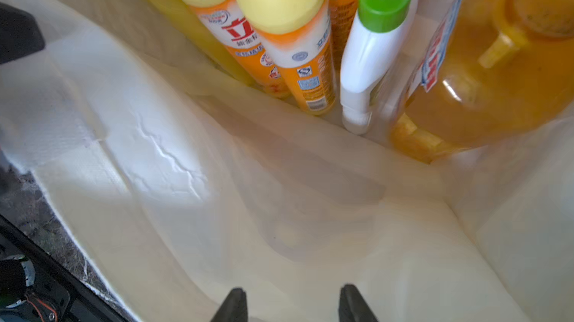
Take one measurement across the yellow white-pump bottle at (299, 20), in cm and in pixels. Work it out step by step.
Physical size ≈ 4.9 cm
Edge pixels: (251, 24), (329, 18)
Apparent size = √((329 - 251)² + (24 - 18)²) = 78 px
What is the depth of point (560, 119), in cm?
12.8
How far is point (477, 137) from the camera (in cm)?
16.3
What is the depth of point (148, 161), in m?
0.142
